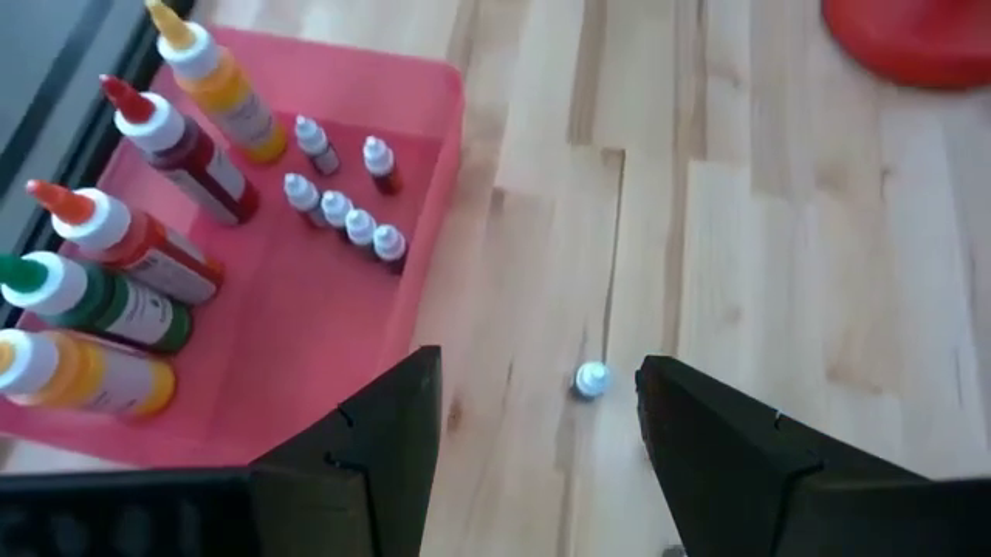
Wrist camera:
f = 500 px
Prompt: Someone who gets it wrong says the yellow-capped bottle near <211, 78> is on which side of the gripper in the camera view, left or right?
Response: Right.

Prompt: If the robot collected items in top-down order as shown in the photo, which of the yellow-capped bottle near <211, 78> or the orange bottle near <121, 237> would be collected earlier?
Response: The yellow-capped bottle.

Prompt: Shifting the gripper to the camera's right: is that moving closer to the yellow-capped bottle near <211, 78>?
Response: No.

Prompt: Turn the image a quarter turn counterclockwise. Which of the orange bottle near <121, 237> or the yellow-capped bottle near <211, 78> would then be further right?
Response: The orange bottle.

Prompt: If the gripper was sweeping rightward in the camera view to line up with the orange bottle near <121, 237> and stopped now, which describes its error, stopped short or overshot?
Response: Overshot.

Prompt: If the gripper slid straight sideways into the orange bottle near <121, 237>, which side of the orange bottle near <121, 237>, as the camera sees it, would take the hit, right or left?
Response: Right.

